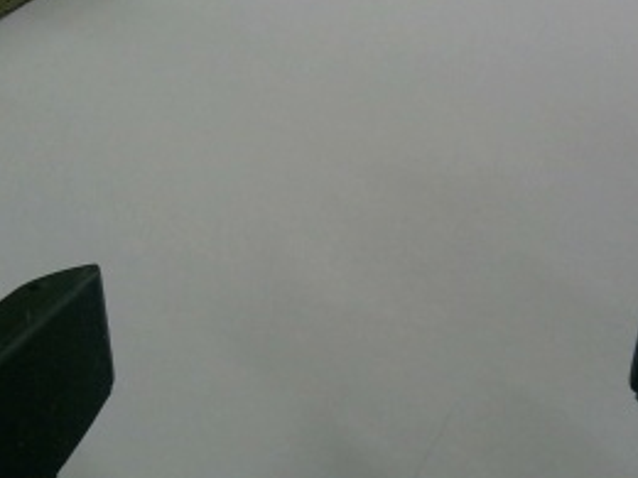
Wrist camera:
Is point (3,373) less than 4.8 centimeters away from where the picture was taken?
no
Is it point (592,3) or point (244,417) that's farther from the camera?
point (592,3)
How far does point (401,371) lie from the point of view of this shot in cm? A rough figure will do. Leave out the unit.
20
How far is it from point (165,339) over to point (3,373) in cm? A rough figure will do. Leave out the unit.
16
